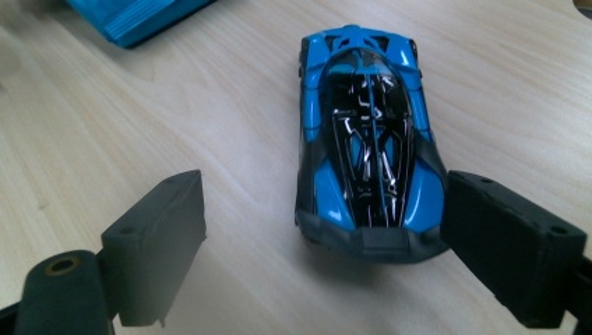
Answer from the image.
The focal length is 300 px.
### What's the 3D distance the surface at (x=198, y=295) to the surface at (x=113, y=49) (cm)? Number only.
18.2

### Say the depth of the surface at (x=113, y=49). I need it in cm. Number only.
21.2

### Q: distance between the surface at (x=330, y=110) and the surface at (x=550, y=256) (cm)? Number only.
9.7

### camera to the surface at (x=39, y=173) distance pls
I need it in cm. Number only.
16.5

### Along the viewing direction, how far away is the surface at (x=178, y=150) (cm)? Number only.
17.0

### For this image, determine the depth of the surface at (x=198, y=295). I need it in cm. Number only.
13.3

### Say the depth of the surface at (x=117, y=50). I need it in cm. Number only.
21.1

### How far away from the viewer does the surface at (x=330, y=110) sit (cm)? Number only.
13.9

